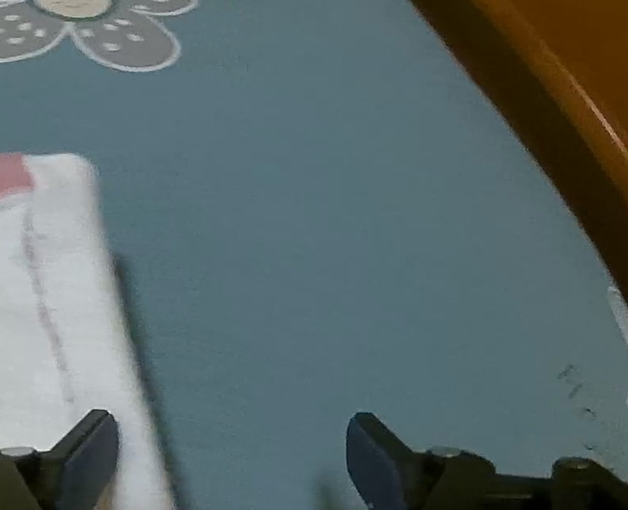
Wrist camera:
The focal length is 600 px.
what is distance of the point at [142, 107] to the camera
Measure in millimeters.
Roughly 294 millimeters from the viewpoint.
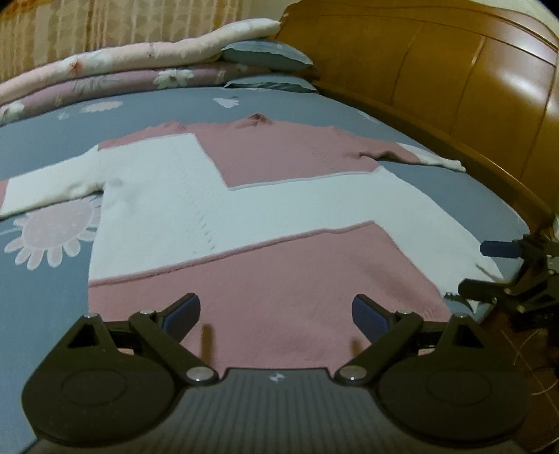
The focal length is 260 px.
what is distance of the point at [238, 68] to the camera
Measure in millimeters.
Roughly 918 millimeters from the viewpoint.
